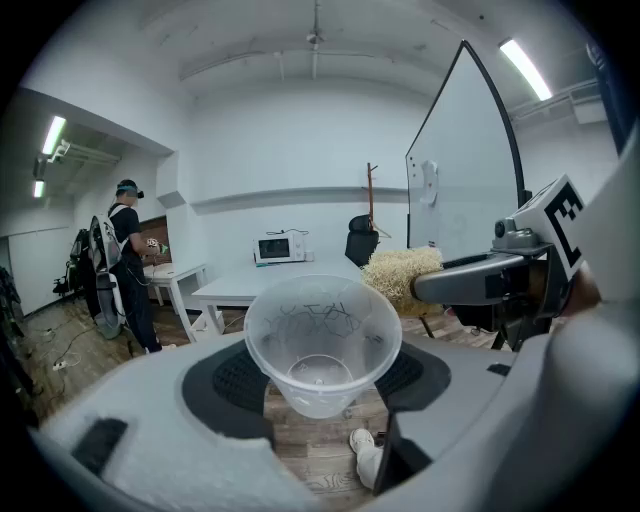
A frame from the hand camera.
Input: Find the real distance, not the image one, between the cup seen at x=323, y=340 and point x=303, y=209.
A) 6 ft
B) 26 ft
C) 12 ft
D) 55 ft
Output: A) 6 ft
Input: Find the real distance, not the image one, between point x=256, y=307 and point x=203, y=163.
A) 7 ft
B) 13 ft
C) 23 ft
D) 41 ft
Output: A) 7 ft
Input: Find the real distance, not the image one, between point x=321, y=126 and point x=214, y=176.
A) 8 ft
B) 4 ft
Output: B) 4 ft
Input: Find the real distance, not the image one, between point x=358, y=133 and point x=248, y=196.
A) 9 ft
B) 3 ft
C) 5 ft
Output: C) 5 ft
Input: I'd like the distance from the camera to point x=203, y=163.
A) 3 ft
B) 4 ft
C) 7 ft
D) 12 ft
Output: B) 4 ft
